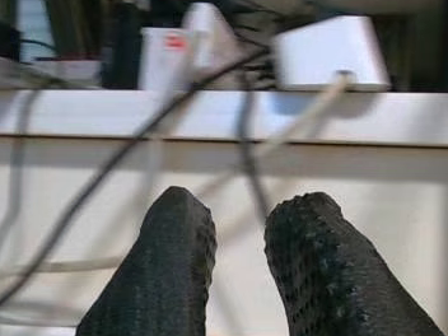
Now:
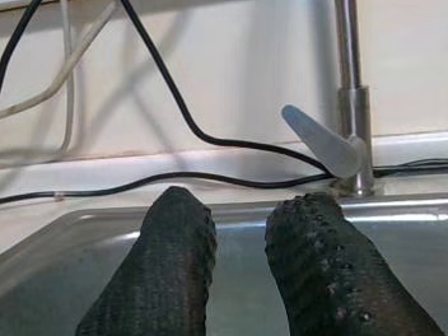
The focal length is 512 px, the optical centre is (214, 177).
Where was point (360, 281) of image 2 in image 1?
on the gripper
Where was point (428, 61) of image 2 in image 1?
out of view
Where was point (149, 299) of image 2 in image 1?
on the gripper
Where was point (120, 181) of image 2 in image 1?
out of view
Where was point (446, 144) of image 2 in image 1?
out of view
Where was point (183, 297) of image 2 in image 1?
on the gripper
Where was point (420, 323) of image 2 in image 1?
on the gripper
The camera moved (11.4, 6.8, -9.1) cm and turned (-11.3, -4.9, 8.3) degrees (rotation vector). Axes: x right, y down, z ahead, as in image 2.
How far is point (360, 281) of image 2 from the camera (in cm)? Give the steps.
In image 1: it moves with the camera, so can't triangulate
Estimated depth ≈ 6.9 cm
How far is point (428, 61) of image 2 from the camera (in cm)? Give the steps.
In image 1: out of view, so can't triangulate
Estimated depth ≈ 43.0 cm
